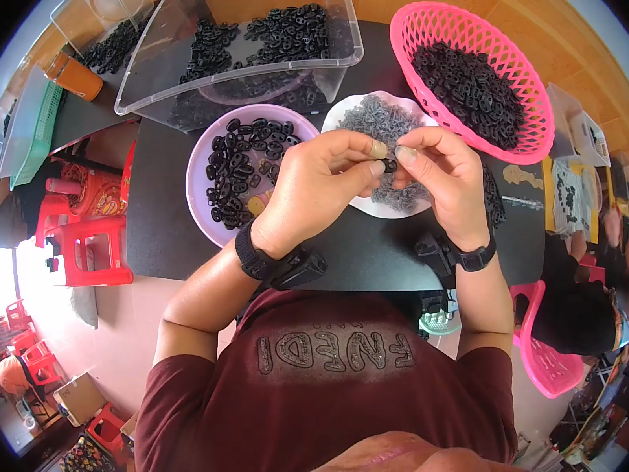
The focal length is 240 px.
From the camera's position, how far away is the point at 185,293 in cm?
25.8

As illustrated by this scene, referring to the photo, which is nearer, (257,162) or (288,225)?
(288,225)

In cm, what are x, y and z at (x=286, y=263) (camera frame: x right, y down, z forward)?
(-2.9, 2.8, 24.7)

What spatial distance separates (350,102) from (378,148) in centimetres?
14.0

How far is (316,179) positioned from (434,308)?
0.639 meters

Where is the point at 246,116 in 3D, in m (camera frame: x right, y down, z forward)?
(-0.086, -0.151, 0.270)

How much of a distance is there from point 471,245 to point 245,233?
0.228 metres

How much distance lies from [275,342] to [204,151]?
251mm

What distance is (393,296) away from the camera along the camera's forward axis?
16.34 inches

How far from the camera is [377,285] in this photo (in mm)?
338

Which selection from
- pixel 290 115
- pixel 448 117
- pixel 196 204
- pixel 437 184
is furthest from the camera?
pixel 196 204

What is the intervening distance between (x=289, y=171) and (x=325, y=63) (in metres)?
0.110

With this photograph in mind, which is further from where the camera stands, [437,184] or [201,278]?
[201,278]

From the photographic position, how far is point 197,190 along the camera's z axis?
0.953 feet

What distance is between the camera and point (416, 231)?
0.306 metres

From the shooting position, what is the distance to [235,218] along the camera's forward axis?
310 mm

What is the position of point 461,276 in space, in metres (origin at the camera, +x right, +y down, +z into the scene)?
(0.192, 0.052, 0.271)

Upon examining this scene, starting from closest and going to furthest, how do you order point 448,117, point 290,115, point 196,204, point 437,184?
point 437,184 < point 448,117 < point 290,115 < point 196,204

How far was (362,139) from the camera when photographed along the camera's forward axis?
0.199 metres

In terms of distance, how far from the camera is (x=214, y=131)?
272mm

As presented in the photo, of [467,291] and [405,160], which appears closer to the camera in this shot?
[405,160]

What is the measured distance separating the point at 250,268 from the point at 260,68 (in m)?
0.191

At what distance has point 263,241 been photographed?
0.215 metres
